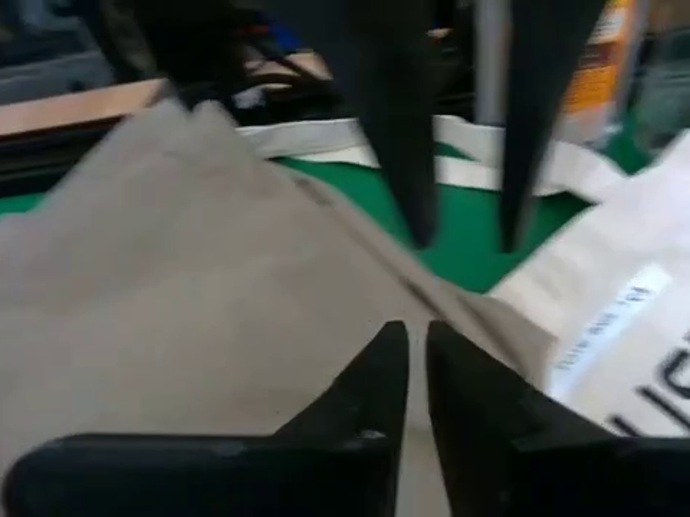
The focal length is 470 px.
Q1. how far away is the orange label near column 600, row 72 from the camera in this shot
Answer in a sentence.
A1. Relative to the camera, the orange label near column 600, row 72 sits at a depth of 24.4 centimeters.

Q2. Any idea how far the orange label near column 600, row 72 is from pixel column 456, row 447? Answer in a sentence.
A2. In the real scene, the orange label near column 600, row 72 and pixel column 456, row 447 are separated by 24.2 centimeters, point to point.

Q3. Give me the depth of pixel column 65, row 308. Answer in a sentence.
A3. Pixel column 65, row 308 appears at a camera distance of 25.5 centimeters.

Q4. Taking 60 centimeters as the threshold, is pixel column 102, row 277 beyond it from the camera? Reply YES or NO.
A4. NO

